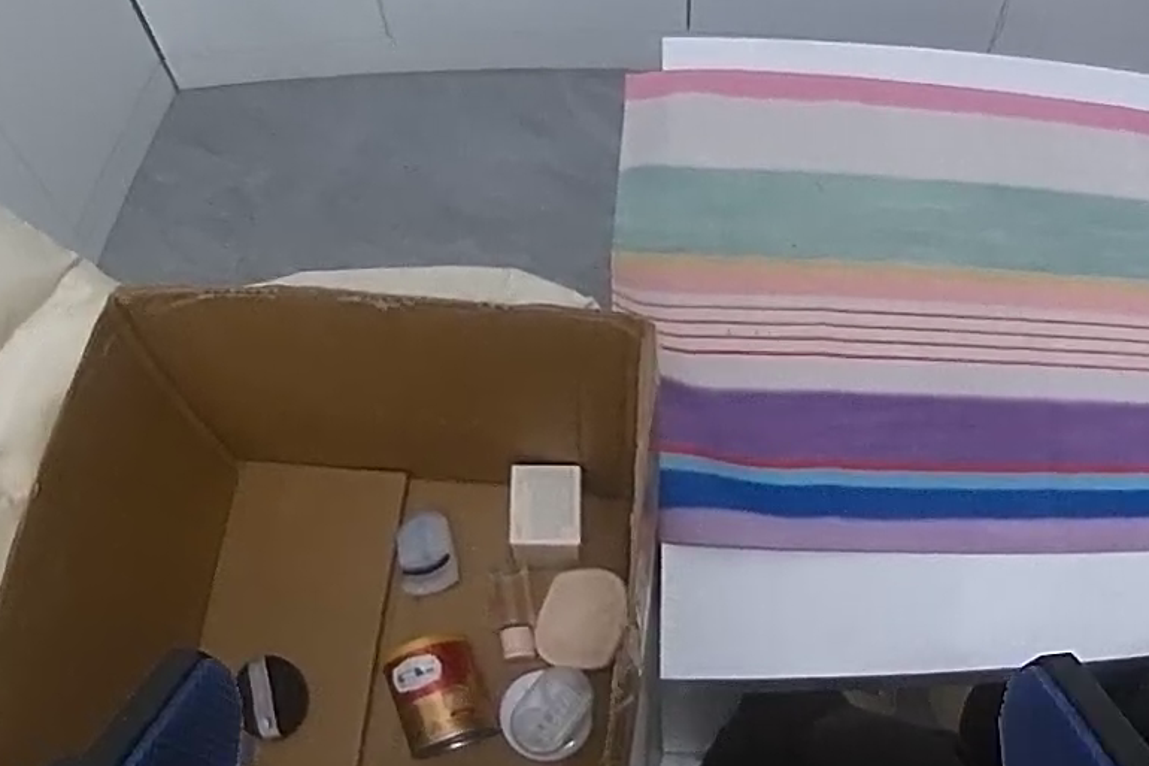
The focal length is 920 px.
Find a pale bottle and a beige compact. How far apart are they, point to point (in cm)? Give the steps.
Pale bottle: at (427, 553), depth ≈ 57.7 cm
Beige compact: at (584, 620), depth ≈ 54.6 cm
Gap across the image ≈ 10.7 cm
Depth gap = 57.7 - 54.6 = 3.1 cm
Distance = √(gap across the image² + depth gap²) = √(10.7² + 3.1²) = 11.1 cm
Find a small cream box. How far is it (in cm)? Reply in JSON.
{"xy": [546, 508], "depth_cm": 55.9}
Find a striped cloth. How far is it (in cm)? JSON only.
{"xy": [984, 318], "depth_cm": 60.9}
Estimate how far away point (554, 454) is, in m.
0.551
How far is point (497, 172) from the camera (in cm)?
128.4
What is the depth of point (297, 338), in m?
0.489
